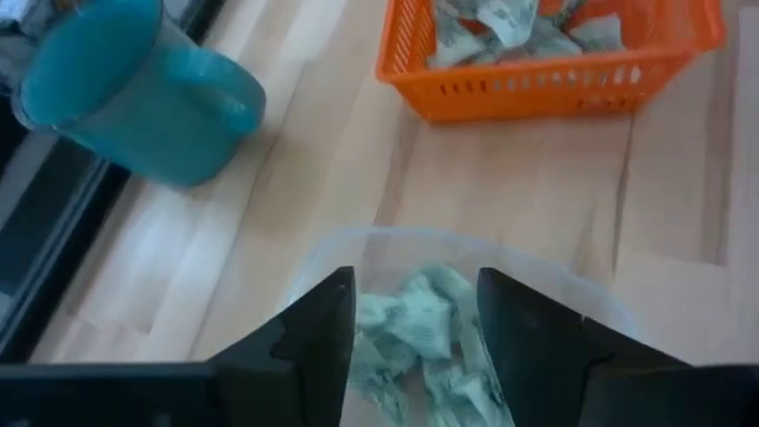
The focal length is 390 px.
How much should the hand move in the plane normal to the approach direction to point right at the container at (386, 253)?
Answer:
0.009 meters to the left, 0.042 meters down
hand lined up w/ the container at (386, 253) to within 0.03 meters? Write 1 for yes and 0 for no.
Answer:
0
